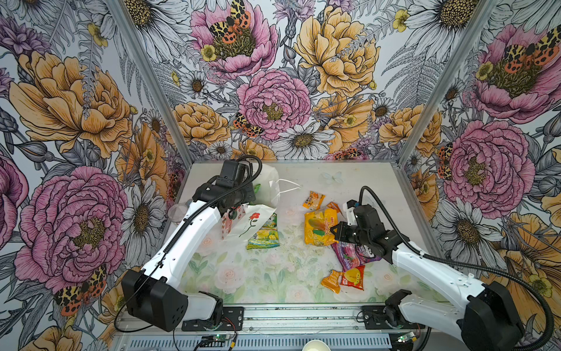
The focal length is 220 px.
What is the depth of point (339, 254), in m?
0.879
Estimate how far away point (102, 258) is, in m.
0.675
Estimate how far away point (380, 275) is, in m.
0.850
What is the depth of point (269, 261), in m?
0.879
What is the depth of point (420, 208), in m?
1.107
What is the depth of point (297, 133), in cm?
112.6
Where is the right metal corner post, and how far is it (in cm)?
(428, 105), 100.5 cm
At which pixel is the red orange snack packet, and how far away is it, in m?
(354, 276), 0.830 m
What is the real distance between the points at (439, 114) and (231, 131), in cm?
95.9
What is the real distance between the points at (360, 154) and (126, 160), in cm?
108.5
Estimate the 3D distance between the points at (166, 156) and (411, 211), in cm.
117.8
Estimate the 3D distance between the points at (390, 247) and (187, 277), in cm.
71.9
